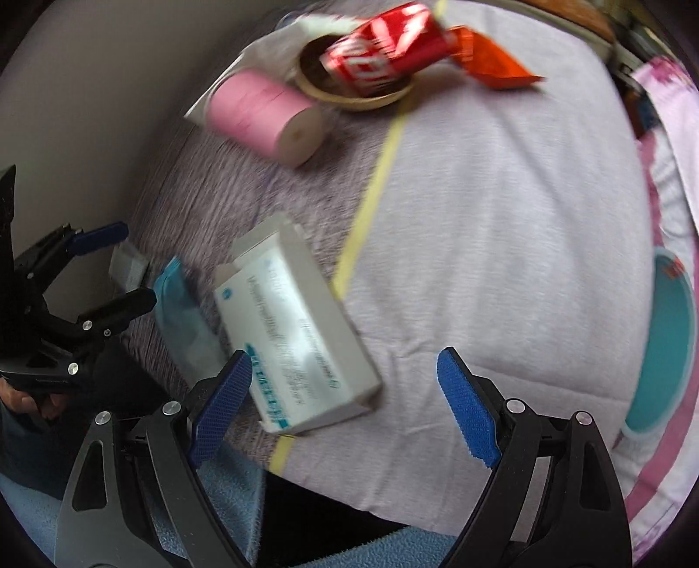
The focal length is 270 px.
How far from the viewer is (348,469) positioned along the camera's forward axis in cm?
15.2

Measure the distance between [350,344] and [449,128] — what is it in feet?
0.58

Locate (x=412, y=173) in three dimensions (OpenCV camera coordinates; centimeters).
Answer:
(4.8, -7.7, 17.5)

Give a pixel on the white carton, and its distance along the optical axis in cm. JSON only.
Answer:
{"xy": [297, 337], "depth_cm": 14.8}

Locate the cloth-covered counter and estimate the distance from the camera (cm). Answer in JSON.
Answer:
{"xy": [503, 245], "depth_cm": 15.2}

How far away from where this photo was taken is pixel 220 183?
0.721ft

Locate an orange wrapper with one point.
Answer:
(494,61)

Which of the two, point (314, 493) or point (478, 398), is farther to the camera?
point (314, 493)

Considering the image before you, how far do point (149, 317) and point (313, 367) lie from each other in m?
0.20

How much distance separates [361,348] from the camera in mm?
164

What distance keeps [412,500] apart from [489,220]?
198 mm

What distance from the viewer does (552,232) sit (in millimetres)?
143

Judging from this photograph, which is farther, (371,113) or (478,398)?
(371,113)

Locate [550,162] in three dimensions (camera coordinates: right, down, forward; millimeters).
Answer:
(161, -94, 149)

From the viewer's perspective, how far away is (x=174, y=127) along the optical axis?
0.892ft

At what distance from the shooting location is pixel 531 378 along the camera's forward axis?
13.4 centimetres

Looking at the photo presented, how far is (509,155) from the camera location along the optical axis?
15.8 cm

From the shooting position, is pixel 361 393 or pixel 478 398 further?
pixel 361 393

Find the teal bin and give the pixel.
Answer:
(669, 350)

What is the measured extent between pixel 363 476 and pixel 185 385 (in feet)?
0.54

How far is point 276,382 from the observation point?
14.5 centimetres

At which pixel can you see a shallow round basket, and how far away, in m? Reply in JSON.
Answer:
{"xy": [358, 102], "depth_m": 0.167}
